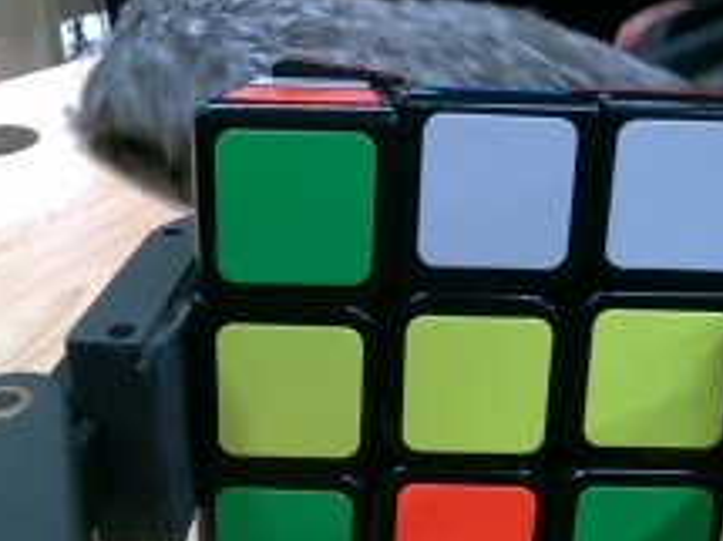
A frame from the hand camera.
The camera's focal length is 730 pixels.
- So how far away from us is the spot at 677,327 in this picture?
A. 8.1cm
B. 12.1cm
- A.
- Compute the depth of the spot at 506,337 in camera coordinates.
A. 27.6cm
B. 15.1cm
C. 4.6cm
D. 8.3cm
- D.
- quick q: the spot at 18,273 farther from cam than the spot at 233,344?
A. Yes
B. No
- A.
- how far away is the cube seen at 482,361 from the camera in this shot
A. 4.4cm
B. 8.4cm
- B.
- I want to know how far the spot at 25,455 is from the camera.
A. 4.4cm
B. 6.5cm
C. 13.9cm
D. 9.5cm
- B.
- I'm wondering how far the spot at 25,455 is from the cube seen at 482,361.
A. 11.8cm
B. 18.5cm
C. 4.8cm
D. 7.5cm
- C.
